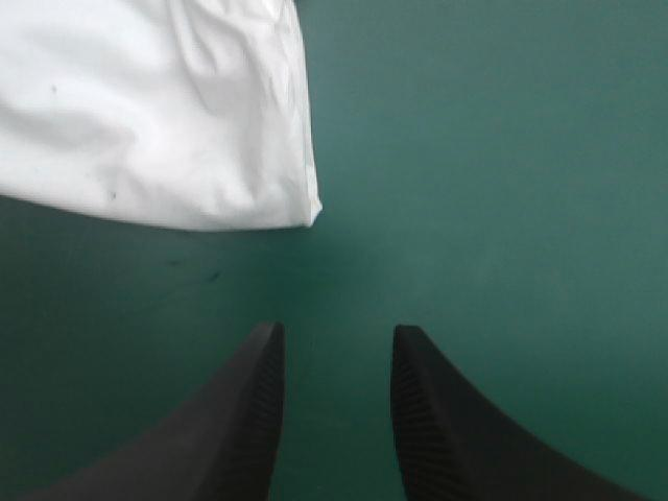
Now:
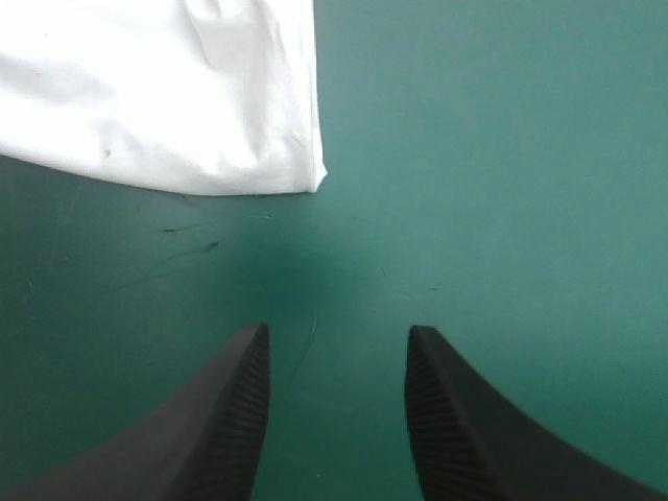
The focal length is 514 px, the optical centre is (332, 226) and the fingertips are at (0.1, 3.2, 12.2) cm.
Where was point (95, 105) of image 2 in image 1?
[101, 152]
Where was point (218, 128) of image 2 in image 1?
[217, 172]
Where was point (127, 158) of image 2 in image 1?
[133, 200]
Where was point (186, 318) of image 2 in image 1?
[193, 341]
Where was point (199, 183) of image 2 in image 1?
[201, 221]
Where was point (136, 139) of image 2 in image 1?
[140, 183]
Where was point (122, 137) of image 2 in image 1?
[127, 181]
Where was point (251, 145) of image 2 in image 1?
[248, 187]
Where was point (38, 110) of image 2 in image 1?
[47, 157]
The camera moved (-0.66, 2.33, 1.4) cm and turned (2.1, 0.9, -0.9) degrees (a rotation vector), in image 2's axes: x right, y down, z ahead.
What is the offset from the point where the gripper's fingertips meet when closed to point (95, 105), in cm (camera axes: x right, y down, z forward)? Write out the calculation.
Same point in image 1: (101, 152)
Lens distortion: small
Without the rotation = (101, 152) rotated by (-2.1, -0.9, 0.9) degrees = (93, 167)
Shift in y = 167 − 105 = 62 px
Pixels from centre = 167 − 226 = -59 px
Depth = (focal length × move down − pixels from centre × move ahead) ÷ shift = (514 × 2.33 − (-59) × 1.4) ÷ 62 = (1197.62 − (-82.6)) ÷ 62 = 1280.22 ÷ 62 = 20.6 cm
Right of the camera = (x − centre x) × depth ÷ focal length = (95 − 332) × 20.6 ÷ 514 = -9.5 cm
Down from the camera = (y − centre y) × depth ÷ focal length = (105 − 226) × 20.6 ÷ 514 = -4.8 cm
From the fingertips = (right, down, depth) − fingertips = (-9.5, -4.8, 20.6) − (0.1, 3.2, 12.2) = (-9.6, -8.0, 8.4) cm
Between the fingers? no
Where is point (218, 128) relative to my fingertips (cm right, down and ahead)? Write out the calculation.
Same point in image 1: (217, 172)
Lens distortion: small
Without the rotation = (217, 172) rotated by (-2.1, -0.9, 0.9) degrees = (210, 189)
Shift in y = 189 − 128 = 61 px
Pixels from centre = 189 − 226 = -37 px
Depth = (focal length × move down − pixels from centre × move ahead) ÷ shift = (514 × 2.33 − (-37) × 1.4) ÷ 61 = (1197.62 − (-51.8)) ÷ 61 = 1249.42 ÷ 61 = 20.5 cm
Right of the camera = (x − centre x) × depth ÷ focal length = (218 − 332) × 20.5 ÷ 514 = -4.5 cm
Down from the camera = (y − centre y) × depth ÷ focal length = (128 − 226) × 20.5 ÷ 514 = -3.9 cm
From the fingertips = (right, down, depth) − fingertips = (-4.5, -3.9, 20.5) − (0.1, 3.2, 12.2) = (-4.6, -7.1, 8.3) cm
Between the fingers? no
